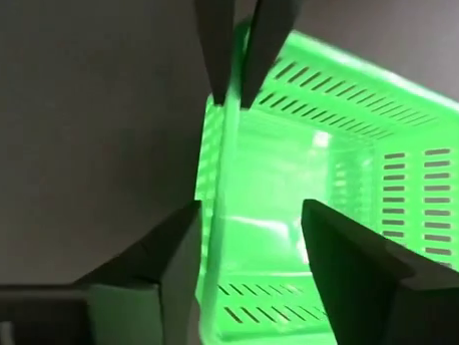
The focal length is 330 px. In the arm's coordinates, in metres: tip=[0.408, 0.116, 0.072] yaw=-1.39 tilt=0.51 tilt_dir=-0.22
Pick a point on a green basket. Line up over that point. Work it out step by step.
Green basket: at (350, 139)
Spot straight below the gripper: (229, 213)
Error right in the image ≈ 0.073 m
Error up in the image ≈ 0.040 m
Image right, in the arm's axes = (cos(yaw), sin(yaw)) = (cos(-1.39), sin(-1.39)) = (0.180, -0.984)
Image up, in the arm's axes = (-sin(yaw), cos(yaw)) = (0.984, 0.180)
Move = error right × image right + error up × image up = 0.073 × (0.180, -0.984) + 0.040 × (0.984, 0.180) = (0.052, -0.065) m
New position = tip + move = (0.408, 0.116) + (0.052, -0.065) = (0.460, 0.051) m
Length of the move = √(0.052² + (-0.065)²) = 0.083 m
Already lined up (within 0.02 m)? 0.083 ≥ 0.02, so no
